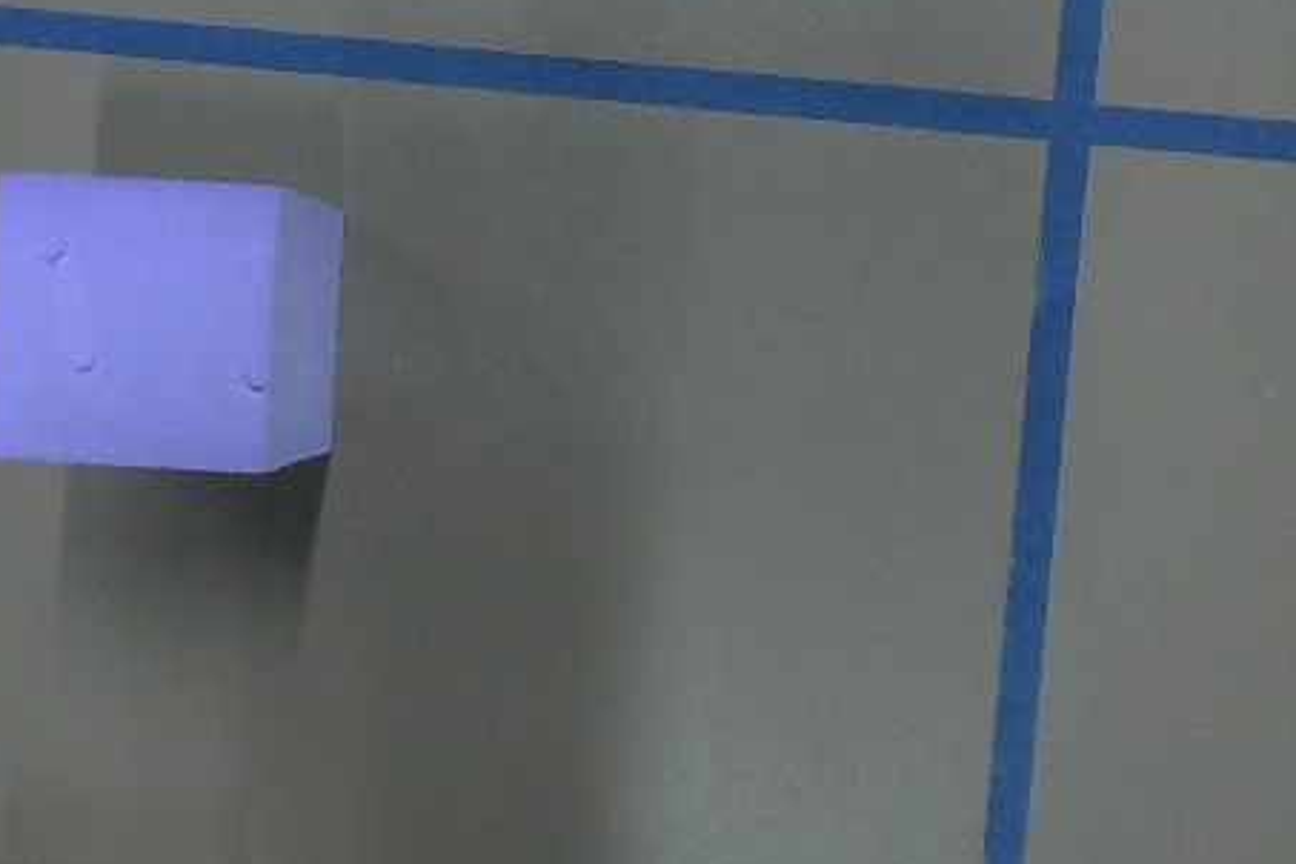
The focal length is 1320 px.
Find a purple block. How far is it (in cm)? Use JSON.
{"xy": [161, 313], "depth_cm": 27.7}
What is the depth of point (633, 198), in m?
0.334
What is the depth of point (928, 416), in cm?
32.8
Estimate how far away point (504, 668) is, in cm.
33.1
